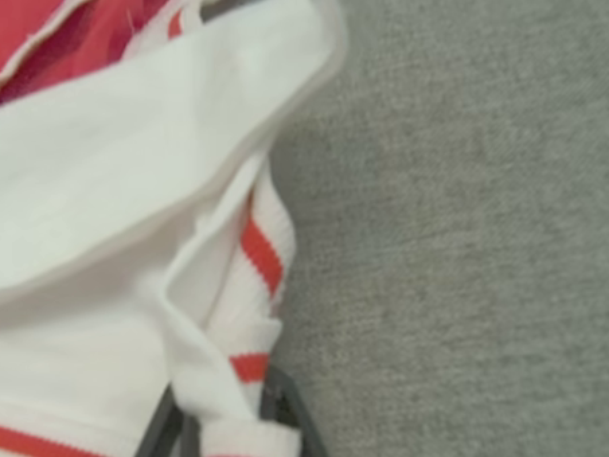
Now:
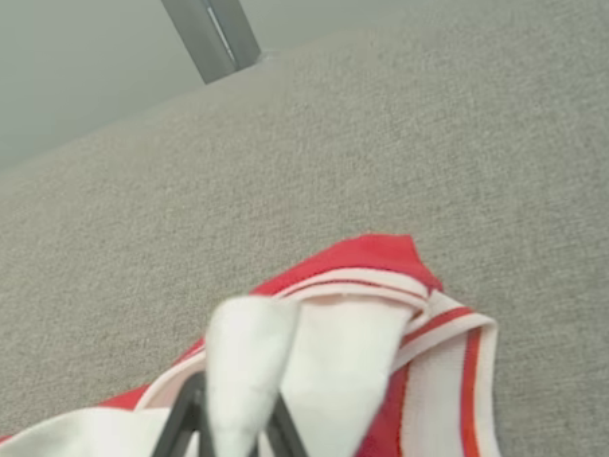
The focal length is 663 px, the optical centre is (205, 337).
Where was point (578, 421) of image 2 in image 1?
[402, 309]
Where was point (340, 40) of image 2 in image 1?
out of view
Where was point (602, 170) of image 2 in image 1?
out of view
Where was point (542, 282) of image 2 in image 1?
[370, 115]
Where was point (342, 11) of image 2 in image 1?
out of view
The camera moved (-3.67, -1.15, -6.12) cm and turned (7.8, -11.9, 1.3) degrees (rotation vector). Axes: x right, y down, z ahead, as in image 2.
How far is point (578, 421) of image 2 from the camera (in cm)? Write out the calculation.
In image 1: (402, 309)
Lens distortion: small
Without the rotation = (402, 309) rotated by (-7.8, 11.9, -1.3) degrees = (566, 395)
Disparity in y = 395 - 421 = -26 px
Pixels from centre = 395 - 337 = 58 px
Depth = (focal length * move down - pixels from centre * move ahead) / disparity = (663 * (-1.15) - 58 * (-6.12)) / (-26) = (-762.45 - (-354.96)) / (-26) = -407.49 / (-26) = 15.7 cm
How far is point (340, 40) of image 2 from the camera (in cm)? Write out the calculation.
In image 1: out of view, so can't triangulate
Depth by eye: about 36.9 cm
